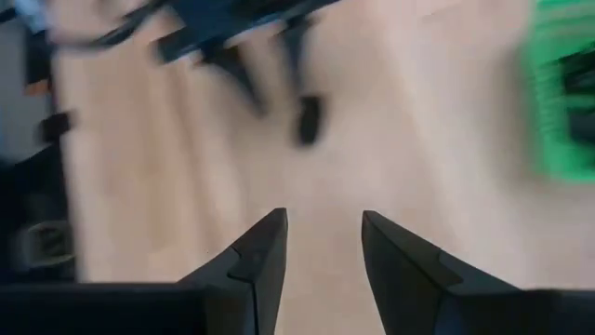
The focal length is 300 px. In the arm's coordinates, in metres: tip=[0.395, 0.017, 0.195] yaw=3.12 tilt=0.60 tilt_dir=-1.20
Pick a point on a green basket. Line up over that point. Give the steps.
Green basket: pixel (562, 32)
Going straight down, the gripper lands at: (359, 223)
Offset right in the picture: about 0.189 m
Offset up in the picture: about 0.174 m
Picture right, in the arm's axes = (cos(yaw), sin(yaw)) = (cos(3.12), sin(3.12)) = (-1.000, 0.022)
Picture up, in the arm's axes = (-sin(yaw), cos(yaw)) = (-0.022, -1.000)
Move = offset right * picture right + offset up * picture up = 0.189 * (-1.000, 0.022) + 0.174 * (-0.022, -1.000) = (-0.193, -0.170) m
Target = tip + move = (0.395, 0.017) + (-0.193, -0.170) = (0.202, -0.153) m
Distance to move = sqrt((-0.193)^2 + (-0.170)^2) = 0.257 m
Lined up before the move (within 0.02 m)? 0.257 >= 0.02, so no
